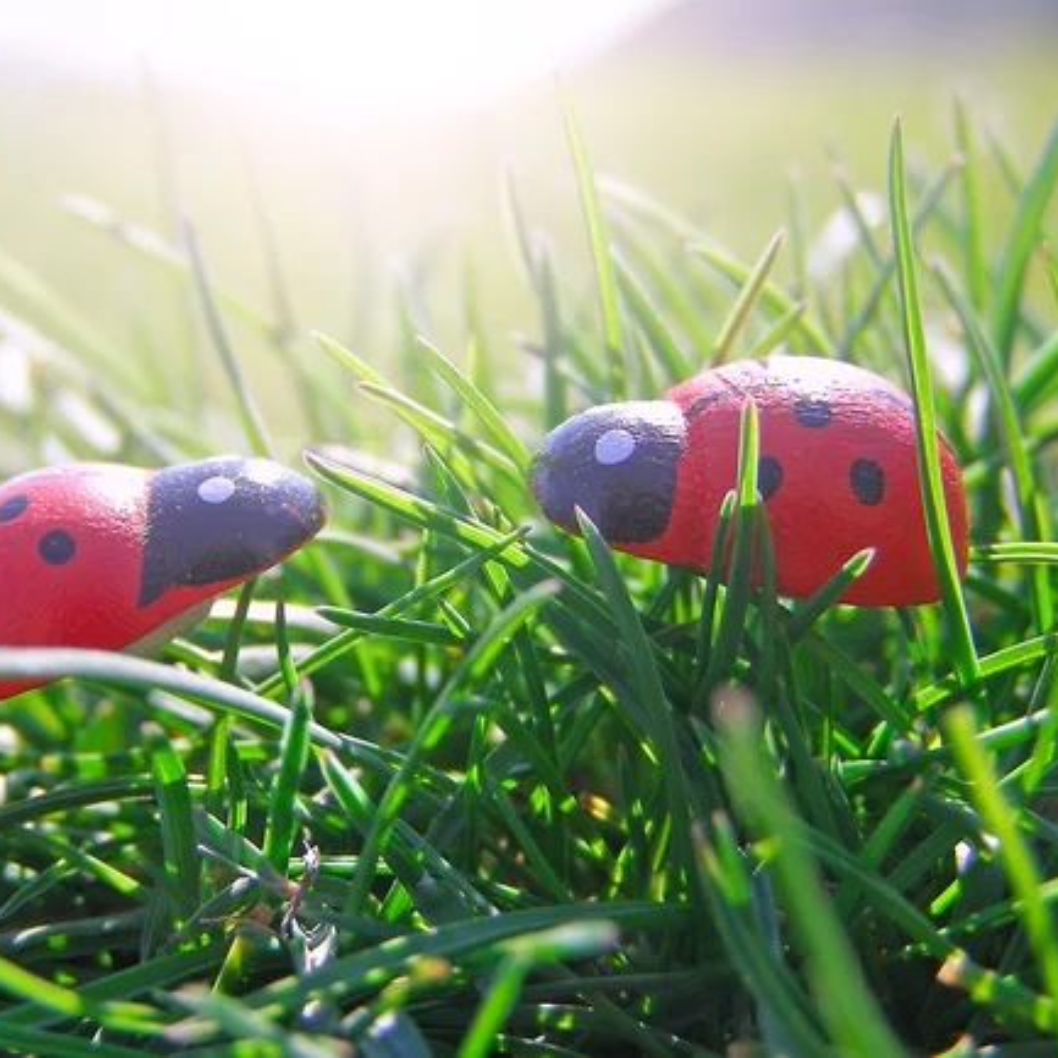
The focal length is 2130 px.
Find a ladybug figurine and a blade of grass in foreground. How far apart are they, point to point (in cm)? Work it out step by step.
Ladybug figurine: at (800, 475), depth ≈ 9.4 cm
Blade of grass in foreground: at (929, 423), depth ≈ 9.2 cm
Offset across the image ≈ 0.6 cm
Depth offset = 9.4 − 9.2 = 0.2 cm
Distance = √(offset across the image² + depth offset²) = √(0.6² + 0.2²) = 0.6 cm
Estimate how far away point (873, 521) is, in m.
0.094
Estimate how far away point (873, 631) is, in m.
0.115
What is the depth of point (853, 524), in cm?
9.4
